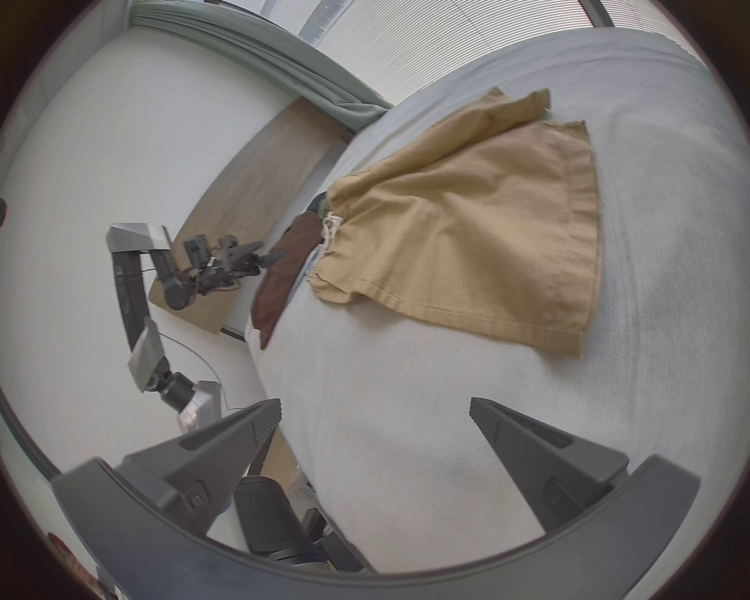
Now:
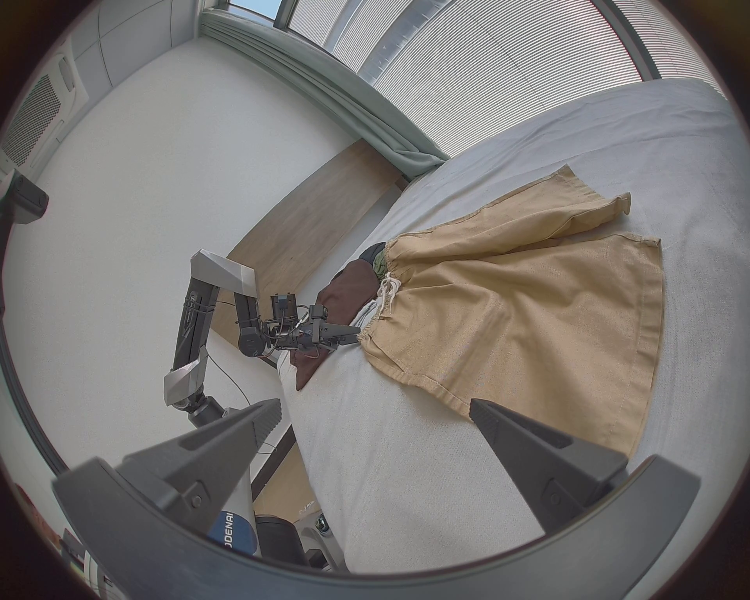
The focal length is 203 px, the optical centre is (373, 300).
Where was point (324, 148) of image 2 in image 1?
[262, 111]
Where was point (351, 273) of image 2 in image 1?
[298, 226]
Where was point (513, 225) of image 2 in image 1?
[433, 133]
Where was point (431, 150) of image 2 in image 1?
[374, 100]
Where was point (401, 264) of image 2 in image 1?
[341, 201]
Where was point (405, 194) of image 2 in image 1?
[350, 146]
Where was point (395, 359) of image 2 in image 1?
[339, 285]
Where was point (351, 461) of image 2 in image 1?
[309, 394]
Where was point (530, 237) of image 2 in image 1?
[451, 140]
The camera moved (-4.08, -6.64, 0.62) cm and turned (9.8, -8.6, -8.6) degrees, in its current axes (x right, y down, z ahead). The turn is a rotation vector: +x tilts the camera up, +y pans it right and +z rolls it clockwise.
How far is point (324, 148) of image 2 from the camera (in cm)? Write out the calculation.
Same point in image 1: (262, 111)
Lens distortion: too large to triangulate
Depth by eye: about 108.7 cm
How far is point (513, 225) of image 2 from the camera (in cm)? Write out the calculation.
Same point in image 1: (433, 133)
Lens distortion: too large to triangulate
Depth by eye: about 22.3 cm
